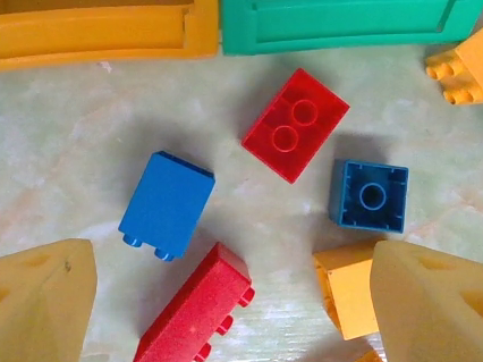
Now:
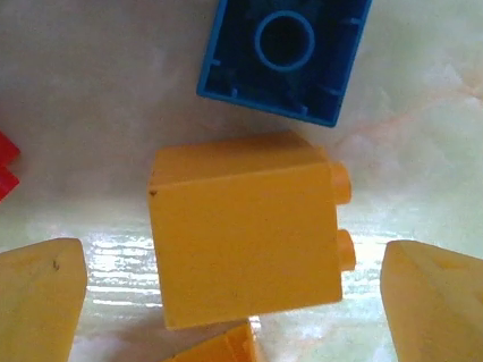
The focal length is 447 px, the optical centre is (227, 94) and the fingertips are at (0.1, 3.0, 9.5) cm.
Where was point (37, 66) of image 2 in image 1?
[249, 219]
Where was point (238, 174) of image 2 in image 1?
[366, 261]
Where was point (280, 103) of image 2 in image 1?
[376, 225]
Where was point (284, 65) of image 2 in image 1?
[374, 207]
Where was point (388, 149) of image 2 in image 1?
[430, 239]
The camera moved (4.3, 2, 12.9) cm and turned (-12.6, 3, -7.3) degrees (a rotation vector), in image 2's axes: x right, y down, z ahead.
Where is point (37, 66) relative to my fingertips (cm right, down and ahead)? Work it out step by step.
In image 1: (249, 219)
Lens distortion: small
Corrected for the turn = (249, 219) rotated by (12.6, -3, 7.3) degrees = (216, 118)
Disparity in x = 216 - 37 = 179 px
Pixels from centre = 216 - 227 = -11 px
Depth = (focal length · move right - pixels from centre · move ahead) / disparity = (447 · 4.3 - (-11) · 12.9) / 179 = (1922.1 - (-141.9)) / 179 = 2064 / 179 = 11.5 cm
Right of the camera = (x - centre x) · depth / focal length = (37 - 227) · 11.5 / 447 = -4.9 cm
Down from the camera = (y - centre y) · depth / focal length = (66 - 94) · 11.5 / 447 = -0.7 cm
From the fingertips = (right, down, depth) - fingertips = (-4.9, -0.7, 11.5) - (0.1, 3.0, 9.5) = (-5.0, -3.7, 2.0) cm
Between the fingers? no
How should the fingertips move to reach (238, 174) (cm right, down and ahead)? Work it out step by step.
In image 1: (366, 261)
Lens distortion: small
Corrected for the turn = (366, 261) rotated by (12.6, -3, 7.3) degrees = (319, 168)
Disparity in x = 319 - 238 = 81 px
Pixels from centre = 319 - 227 = 92 px
Depth = (focal length · move right - pixels from centre · move ahead) / disparity = (447 · 4.3 - 92 · 12.9) / 81 = (1922.1 - 1186.8) / 81 = 735.3 / 81 = 9.1 cm
Right of the camera = (x - centre x) · depth / focal length = (238 - 227) · 9.1 / 447 = 0.2 cm
Down from the camera = (y - centre y) · depth / focal length = (174 - 94) · 9.1 / 447 = 1.6 cm
From the fingertips = (right, down, depth) - fingertips = (0.2, 1.6, 9.1) - (0.1, 3.0, 9.5) = (0.1, -1.4, -0.4) cm
Between the fingers? maybe
